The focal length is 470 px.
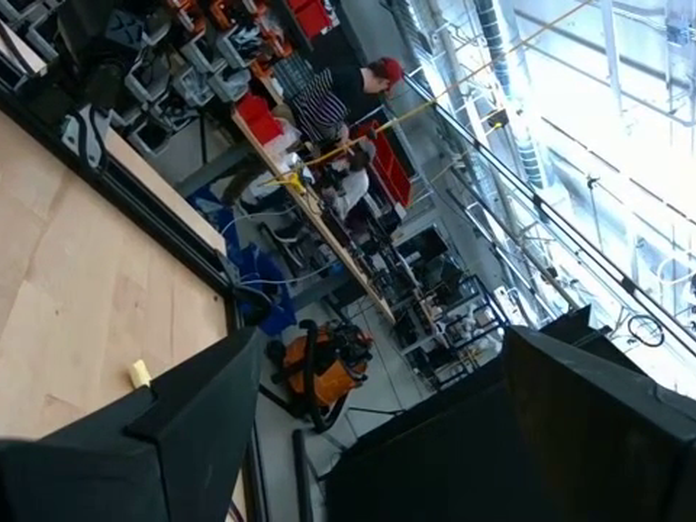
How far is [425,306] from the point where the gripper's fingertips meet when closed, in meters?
4.62

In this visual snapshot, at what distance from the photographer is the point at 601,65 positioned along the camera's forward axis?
3.80 metres

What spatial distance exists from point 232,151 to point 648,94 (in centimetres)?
312.0

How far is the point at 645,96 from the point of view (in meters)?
3.58

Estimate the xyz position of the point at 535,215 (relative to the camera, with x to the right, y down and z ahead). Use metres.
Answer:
(1.903, -0.463, 4.825)

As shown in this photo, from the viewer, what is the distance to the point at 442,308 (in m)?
4.65

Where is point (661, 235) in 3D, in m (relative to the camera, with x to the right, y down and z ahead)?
(2.656, -0.214, 4.028)

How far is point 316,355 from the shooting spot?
9.022 feet

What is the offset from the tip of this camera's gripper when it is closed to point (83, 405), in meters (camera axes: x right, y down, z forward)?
(-0.231, 0.102, 0.277)

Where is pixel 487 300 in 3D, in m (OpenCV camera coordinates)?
(1.377, 0.395, 4.678)

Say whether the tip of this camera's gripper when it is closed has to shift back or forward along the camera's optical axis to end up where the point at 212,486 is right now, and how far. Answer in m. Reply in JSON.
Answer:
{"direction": "back", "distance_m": 0.033}

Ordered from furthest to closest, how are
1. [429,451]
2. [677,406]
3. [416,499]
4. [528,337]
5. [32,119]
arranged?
[429,451], [416,499], [32,119], [528,337], [677,406]

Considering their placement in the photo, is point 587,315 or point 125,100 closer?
point 125,100

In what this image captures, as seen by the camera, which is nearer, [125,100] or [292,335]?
[125,100]

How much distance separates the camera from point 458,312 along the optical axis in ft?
15.24

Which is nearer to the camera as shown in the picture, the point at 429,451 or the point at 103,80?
the point at 103,80

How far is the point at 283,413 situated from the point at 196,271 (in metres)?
2.11

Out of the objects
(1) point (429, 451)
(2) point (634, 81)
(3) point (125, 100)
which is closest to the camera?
(3) point (125, 100)

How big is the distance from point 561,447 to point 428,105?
510.9 cm

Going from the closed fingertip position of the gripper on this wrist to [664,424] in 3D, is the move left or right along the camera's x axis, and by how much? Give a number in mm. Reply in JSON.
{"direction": "right", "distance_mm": 35}

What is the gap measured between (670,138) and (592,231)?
4.270 feet

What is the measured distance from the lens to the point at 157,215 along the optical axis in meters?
0.67

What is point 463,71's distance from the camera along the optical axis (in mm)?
4776

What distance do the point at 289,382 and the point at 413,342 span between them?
2122 mm

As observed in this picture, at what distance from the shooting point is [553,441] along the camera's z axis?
0.09 m

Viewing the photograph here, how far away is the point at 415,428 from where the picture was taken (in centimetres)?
270.5

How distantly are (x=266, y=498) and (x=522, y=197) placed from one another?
4.79 meters
